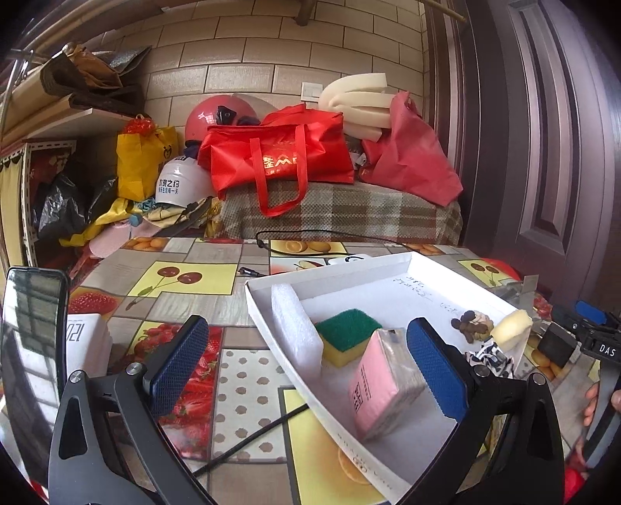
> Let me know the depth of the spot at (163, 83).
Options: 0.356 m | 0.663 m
0.663 m
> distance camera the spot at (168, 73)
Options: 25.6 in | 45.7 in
25.6 in
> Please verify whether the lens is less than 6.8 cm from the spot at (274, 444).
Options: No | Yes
No
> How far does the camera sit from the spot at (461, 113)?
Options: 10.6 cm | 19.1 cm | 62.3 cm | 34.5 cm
62.3 cm
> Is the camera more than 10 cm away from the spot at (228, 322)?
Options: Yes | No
Yes
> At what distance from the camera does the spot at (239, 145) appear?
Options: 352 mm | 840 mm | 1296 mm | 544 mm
544 mm
